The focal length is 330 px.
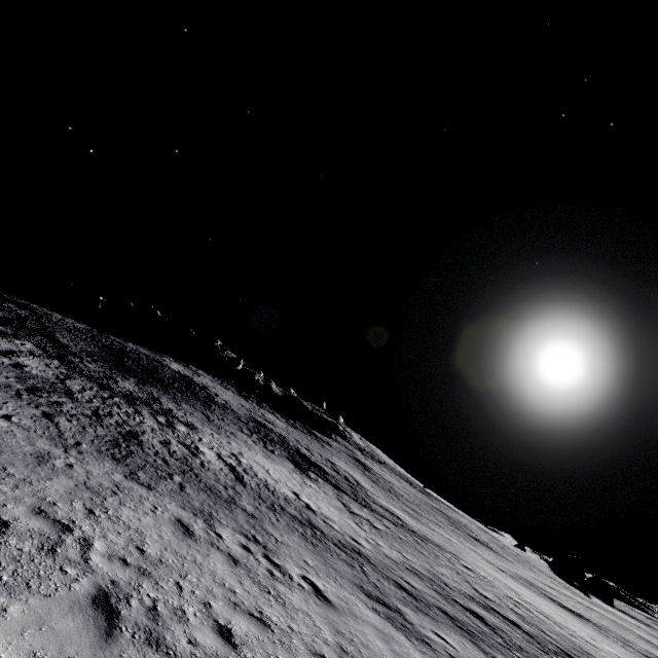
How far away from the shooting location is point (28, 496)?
6617 mm

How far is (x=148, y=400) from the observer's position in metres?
24.0

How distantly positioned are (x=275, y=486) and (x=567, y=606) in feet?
113

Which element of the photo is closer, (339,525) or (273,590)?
(273,590)

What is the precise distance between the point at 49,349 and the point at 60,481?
2278cm

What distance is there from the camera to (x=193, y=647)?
482cm

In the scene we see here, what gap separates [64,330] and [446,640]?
129 feet

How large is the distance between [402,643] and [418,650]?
49 centimetres

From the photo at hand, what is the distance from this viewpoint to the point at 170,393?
30.0 meters

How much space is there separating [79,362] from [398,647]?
27647 mm

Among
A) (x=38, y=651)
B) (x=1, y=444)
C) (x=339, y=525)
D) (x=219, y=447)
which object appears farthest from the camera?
(x=219, y=447)

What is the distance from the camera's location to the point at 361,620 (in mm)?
8359

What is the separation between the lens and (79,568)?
5293 millimetres

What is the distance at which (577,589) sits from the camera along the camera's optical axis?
65.2 metres

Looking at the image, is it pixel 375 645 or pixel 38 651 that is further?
pixel 375 645

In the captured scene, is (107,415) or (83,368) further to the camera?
(83,368)

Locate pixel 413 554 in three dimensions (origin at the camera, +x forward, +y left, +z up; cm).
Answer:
(1942, -501, -1332)

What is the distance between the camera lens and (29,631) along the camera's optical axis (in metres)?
3.85

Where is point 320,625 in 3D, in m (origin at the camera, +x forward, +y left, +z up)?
(7.14, 0.19, -6.44)

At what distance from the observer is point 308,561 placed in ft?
34.9

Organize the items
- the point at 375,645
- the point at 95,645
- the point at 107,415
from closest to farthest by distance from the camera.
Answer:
the point at 95,645
the point at 375,645
the point at 107,415

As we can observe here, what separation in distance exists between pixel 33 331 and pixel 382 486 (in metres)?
41.1

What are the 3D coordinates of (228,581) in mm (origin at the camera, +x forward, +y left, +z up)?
(7090, 2160, -5439)
